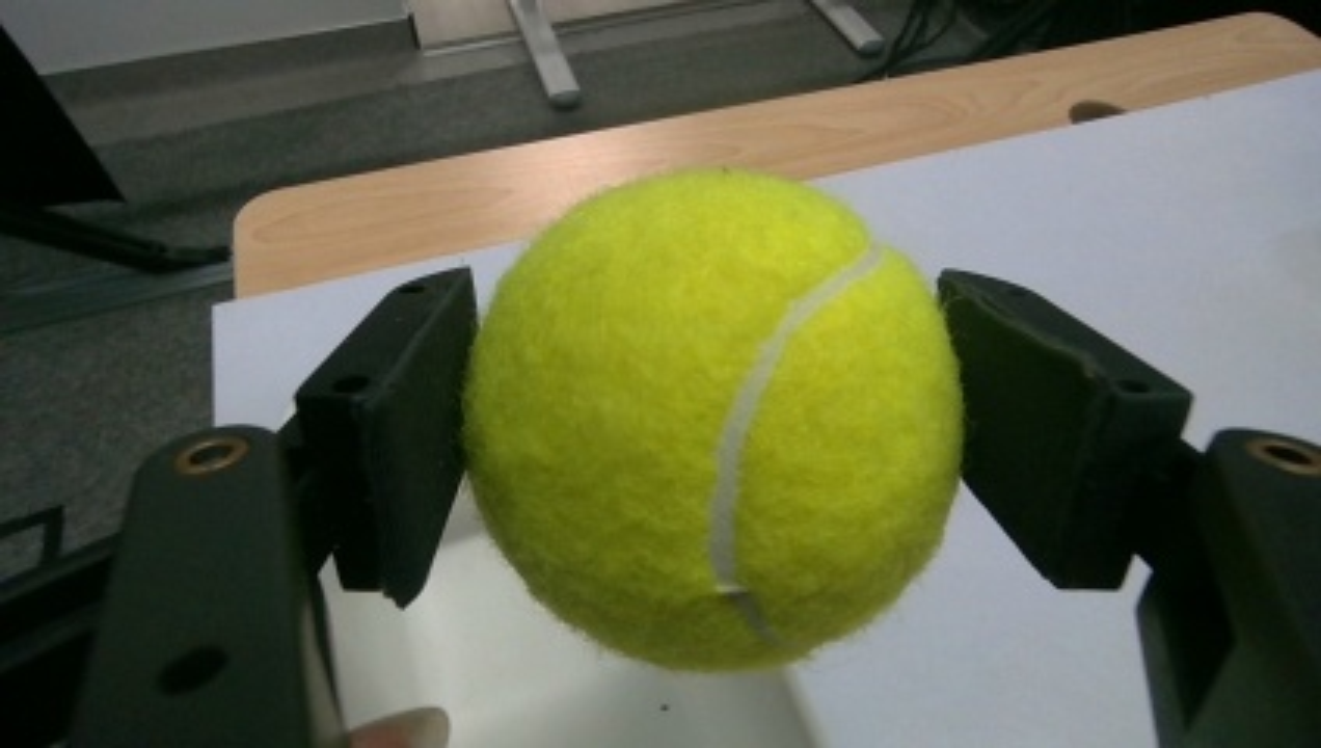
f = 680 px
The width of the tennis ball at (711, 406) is 5.5 cm.
